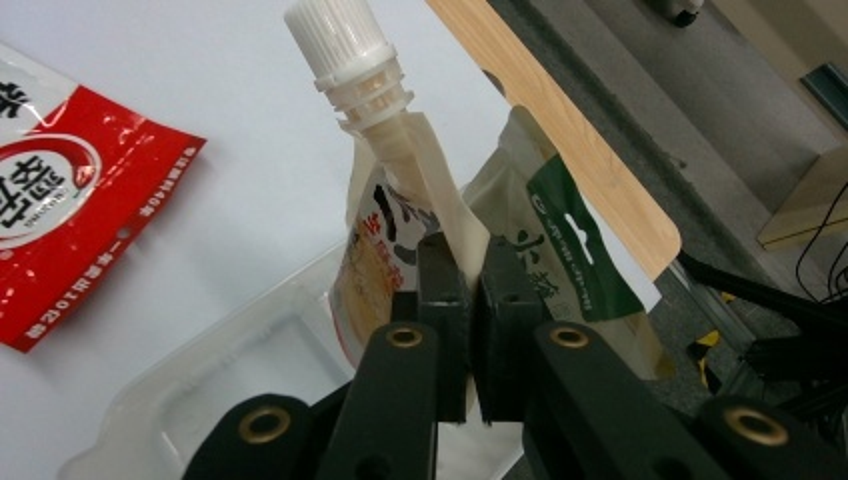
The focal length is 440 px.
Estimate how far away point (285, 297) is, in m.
0.29
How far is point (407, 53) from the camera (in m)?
0.39
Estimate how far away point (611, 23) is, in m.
1.46
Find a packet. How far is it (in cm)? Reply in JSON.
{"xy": [523, 195], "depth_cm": 22.9}
